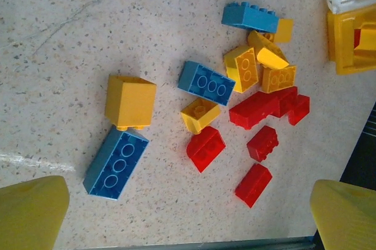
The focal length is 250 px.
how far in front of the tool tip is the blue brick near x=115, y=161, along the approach About 10.4 cm.
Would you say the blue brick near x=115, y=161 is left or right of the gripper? Left.
